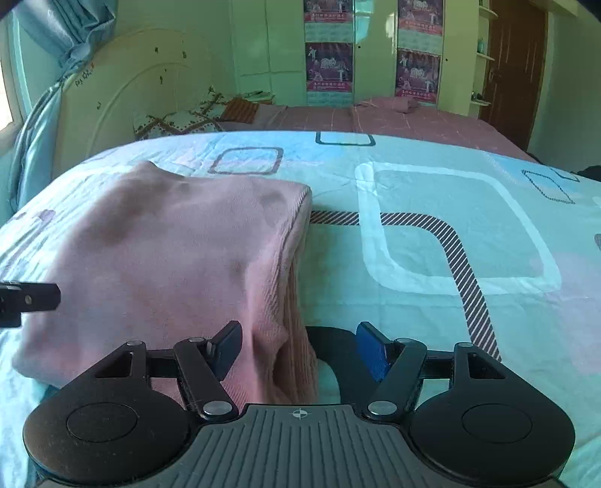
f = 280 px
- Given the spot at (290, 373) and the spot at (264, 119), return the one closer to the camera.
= spot at (290, 373)
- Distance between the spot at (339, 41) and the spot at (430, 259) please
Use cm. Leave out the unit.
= 230
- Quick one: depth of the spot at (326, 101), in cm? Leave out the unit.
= 211
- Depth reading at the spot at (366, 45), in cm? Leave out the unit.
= 172
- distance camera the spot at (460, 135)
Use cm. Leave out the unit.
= 118
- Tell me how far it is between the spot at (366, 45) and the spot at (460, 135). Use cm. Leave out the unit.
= 124
